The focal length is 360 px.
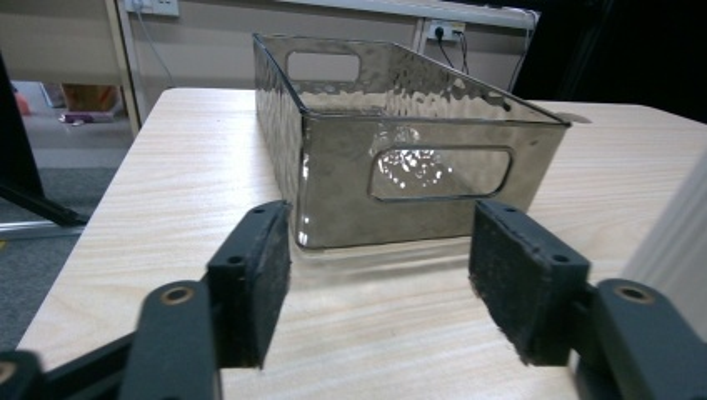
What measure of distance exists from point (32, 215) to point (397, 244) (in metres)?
1.323

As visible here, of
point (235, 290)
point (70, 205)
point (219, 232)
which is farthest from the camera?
point (70, 205)

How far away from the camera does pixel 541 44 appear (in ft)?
4.281

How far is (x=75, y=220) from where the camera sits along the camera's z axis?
109.3 centimetres

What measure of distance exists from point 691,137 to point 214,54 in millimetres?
1448

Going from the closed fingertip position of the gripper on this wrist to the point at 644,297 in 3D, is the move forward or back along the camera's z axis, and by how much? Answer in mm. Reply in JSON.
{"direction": "back", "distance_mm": 48}

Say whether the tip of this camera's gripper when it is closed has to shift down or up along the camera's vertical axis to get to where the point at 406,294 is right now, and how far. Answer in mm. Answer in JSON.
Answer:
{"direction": "down", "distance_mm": 53}

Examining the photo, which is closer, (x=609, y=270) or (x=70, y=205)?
(x=609, y=270)

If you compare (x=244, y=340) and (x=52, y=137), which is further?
(x=52, y=137)

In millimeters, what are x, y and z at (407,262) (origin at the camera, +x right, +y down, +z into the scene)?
(39, 45, 260)

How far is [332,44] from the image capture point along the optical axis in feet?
1.331

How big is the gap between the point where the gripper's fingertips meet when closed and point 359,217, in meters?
0.141

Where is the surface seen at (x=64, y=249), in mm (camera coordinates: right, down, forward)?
(-857, 145, 1063)

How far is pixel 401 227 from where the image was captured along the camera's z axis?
0.271 metres

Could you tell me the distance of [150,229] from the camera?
0.248m

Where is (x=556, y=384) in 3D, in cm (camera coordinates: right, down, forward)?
(10.6, 9.7, 18.8)

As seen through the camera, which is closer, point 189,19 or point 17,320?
point 17,320

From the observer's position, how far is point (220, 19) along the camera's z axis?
1.351 metres

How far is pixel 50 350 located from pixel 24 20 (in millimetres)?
1564

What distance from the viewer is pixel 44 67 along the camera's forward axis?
1.287 meters

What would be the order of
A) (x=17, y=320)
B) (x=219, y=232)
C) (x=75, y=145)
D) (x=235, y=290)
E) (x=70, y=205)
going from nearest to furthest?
(x=235, y=290) → (x=219, y=232) → (x=17, y=320) → (x=70, y=205) → (x=75, y=145)

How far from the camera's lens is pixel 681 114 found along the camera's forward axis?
3.606 ft

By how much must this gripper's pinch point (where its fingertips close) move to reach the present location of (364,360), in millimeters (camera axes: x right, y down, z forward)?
(-4, 75, 73)

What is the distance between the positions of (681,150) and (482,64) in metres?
1.287

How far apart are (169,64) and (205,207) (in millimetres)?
1372

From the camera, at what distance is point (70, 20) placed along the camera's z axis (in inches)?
48.74

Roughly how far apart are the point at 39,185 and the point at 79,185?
0.364 meters
